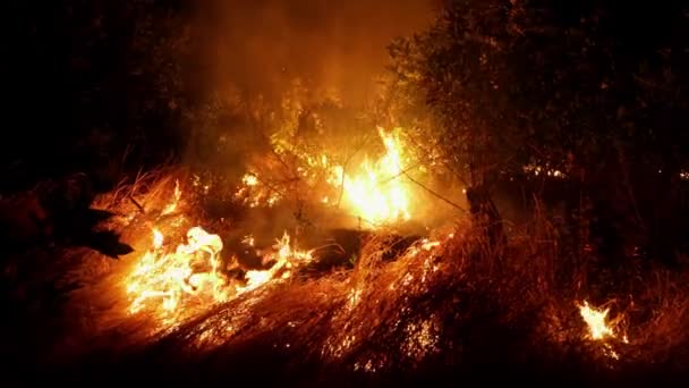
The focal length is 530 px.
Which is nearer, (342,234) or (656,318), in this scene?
(656,318)

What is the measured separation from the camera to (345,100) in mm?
11609

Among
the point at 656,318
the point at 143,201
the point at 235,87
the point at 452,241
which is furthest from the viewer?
the point at 235,87

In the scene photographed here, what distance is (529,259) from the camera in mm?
5898

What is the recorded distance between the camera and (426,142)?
8336 mm

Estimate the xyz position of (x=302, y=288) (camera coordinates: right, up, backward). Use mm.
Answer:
(-529, -1179, -6586)

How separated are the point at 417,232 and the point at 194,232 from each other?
11.2 ft

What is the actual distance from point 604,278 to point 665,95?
1.99 m

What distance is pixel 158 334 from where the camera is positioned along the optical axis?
20.1ft

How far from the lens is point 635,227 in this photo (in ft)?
20.0

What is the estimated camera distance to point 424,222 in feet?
28.4

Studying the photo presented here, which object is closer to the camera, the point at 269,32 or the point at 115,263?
the point at 115,263

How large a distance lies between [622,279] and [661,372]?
4.42 ft

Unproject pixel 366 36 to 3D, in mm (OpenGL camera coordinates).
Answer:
(468, 3322, -11188)

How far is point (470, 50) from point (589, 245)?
2771 millimetres

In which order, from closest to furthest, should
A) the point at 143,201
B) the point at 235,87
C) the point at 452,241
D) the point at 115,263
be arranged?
the point at 452,241 < the point at 115,263 < the point at 143,201 < the point at 235,87

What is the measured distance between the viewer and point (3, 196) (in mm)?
6406

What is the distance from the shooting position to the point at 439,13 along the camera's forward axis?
7254mm

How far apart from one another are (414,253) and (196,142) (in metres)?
6.42

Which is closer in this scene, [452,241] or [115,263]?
[452,241]

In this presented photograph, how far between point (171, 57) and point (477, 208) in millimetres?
7223

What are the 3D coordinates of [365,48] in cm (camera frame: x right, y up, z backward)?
(45, 313, -1136)

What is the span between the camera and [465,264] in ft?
20.2
